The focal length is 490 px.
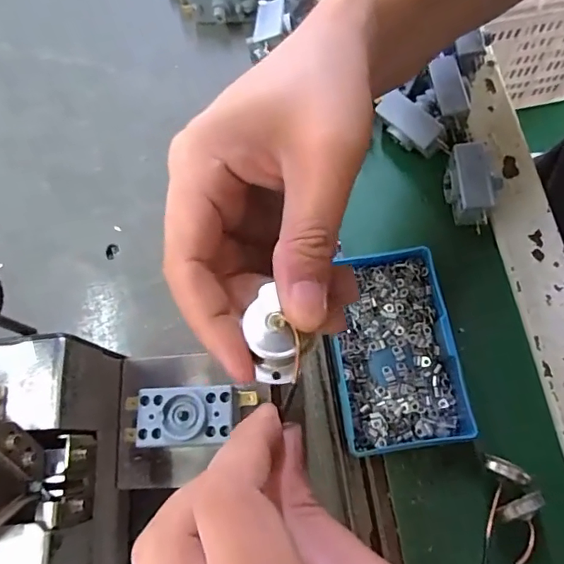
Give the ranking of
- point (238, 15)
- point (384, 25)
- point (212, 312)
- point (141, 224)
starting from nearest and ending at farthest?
point (212, 312) < point (384, 25) < point (141, 224) < point (238, 15)

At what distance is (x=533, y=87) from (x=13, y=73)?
107.1 centimetres

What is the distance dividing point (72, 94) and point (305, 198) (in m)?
0.28

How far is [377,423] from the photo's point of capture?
0.28 meters

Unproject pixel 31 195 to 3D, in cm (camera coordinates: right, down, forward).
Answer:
(-17.0, -5.9, 33.2)

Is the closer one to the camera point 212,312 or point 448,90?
point 212,312

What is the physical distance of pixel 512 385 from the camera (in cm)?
42.9

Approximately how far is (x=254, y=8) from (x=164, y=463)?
0.31m

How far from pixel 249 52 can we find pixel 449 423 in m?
0.28

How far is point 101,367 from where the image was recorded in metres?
0.26

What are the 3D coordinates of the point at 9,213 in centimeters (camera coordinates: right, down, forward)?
(-18.2, -4.6, 32.7)

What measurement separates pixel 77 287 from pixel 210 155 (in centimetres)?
18.8

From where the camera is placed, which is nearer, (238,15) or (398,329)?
(398,329)

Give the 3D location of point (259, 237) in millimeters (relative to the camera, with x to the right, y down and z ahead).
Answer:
(-9, -18, 201)

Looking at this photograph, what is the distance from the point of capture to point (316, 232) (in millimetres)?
160

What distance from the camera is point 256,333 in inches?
6.43

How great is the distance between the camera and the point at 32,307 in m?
0.31

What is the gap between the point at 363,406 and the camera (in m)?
0.29

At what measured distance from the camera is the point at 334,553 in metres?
0.14

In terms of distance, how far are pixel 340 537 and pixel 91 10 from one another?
0.42m

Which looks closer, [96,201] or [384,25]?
[384,25]

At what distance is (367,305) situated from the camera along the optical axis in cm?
30.9

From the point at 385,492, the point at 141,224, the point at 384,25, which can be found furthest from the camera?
the point at 141,224
